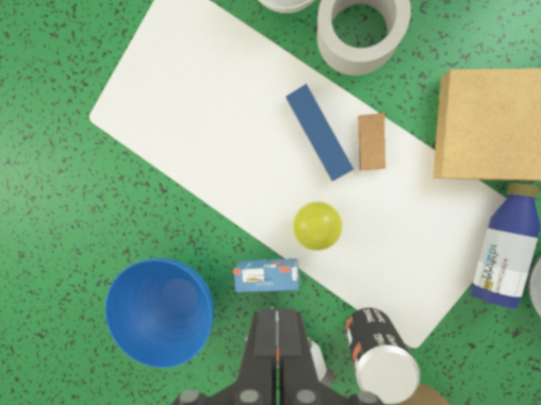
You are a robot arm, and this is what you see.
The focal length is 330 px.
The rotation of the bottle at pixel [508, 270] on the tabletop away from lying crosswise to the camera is 79°.
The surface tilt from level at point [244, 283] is 0°.
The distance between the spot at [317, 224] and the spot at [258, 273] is 103 millimeters.
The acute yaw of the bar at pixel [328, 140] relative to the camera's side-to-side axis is 61°.
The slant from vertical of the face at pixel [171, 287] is 89°.
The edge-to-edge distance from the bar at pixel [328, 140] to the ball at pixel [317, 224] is 31 millimeters.
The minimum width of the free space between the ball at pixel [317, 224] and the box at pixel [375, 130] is 63 millimeters.
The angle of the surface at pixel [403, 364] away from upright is 89°.
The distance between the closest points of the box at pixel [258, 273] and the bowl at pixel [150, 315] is 32 millimeters.
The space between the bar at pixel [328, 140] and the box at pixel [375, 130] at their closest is 9 millimeters.
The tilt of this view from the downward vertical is 8°.
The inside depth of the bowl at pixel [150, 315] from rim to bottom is 72 millimeters.
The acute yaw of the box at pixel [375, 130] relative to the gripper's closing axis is 87°.
